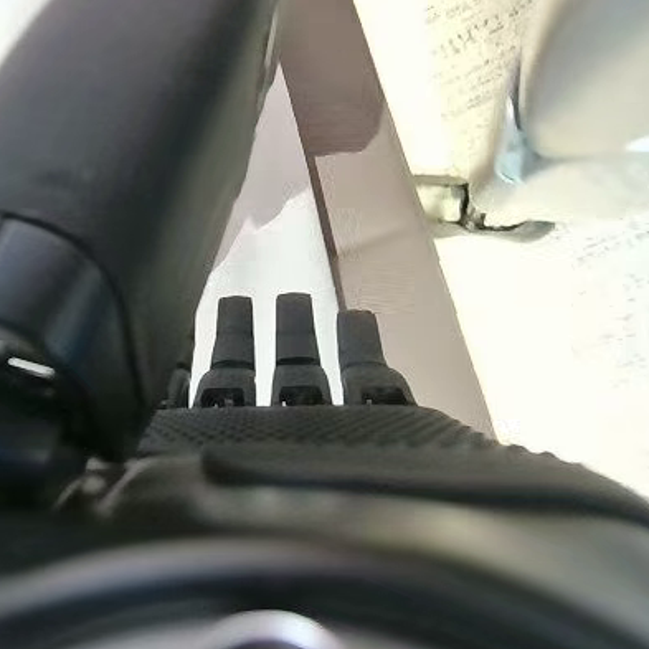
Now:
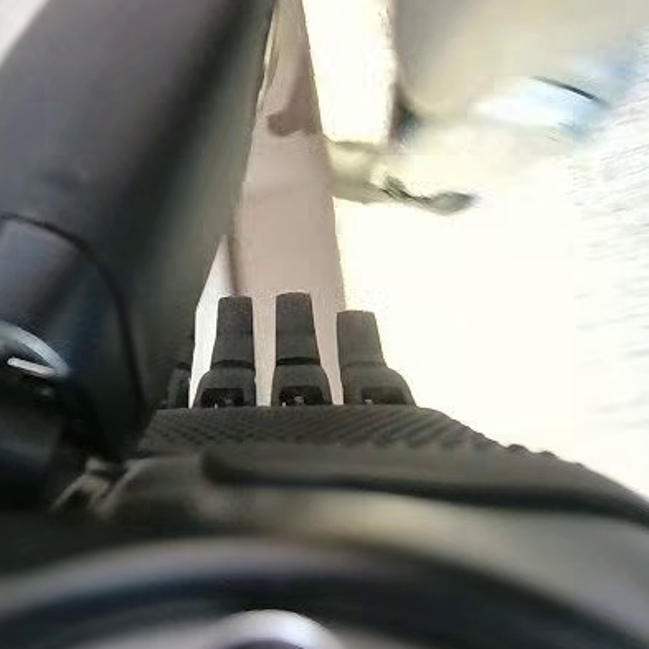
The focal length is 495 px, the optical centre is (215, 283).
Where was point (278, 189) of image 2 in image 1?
[383, 244]
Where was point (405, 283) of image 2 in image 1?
[498, 316]
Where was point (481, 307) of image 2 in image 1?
[585, 332]
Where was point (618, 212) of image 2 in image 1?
out of view
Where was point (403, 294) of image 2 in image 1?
[498, 328]
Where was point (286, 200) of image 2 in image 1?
[394, 255]
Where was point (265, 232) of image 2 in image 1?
[376, 291]
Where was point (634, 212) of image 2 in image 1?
out of view
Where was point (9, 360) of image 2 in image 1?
on the gripper
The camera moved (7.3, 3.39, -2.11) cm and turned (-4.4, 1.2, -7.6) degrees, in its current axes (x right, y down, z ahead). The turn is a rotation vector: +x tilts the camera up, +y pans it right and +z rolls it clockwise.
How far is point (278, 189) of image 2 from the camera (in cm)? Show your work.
Match in image 1: (383, 244)
Lens distortion: small
With the camera's turn undone = (383, 244) rotated by (4.4, -1.2, 7.6) degrees = (379, 228)
Shift in x = 379 − 278 = 101 px
Pixels from centre = 379 − 215 = 164 px
Depth = (focal length × move right − pixels from centre × move ahead) ÷ shift = (495 × 7.3 − 164 × (-2.11)) ÷ 101 = (3613.5 − (-346.04)) ÷ 101 = 3959.54 ÷ 101 = 39.2 cm
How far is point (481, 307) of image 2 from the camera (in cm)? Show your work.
Match in image 1: (585, 332)
Lens distortion: small
With the camera's turn undone = (585, 332) rotated by (4.4, -1.2, 7.6) degrees = (559, 340)
Shift in x = 559 − 481 = 78 px
Pixels from centre = 559 − 215 = 344 px
Depth = (focal length × move right − pixels from centre × move ahead) ÷ shift = (495 × 7.3 − 344 × (-2.11)) ÷ 78 = (3613.5 − (-725.84)) ÷ 78 = 4339.34 ÷ 78 = 55.6 cm
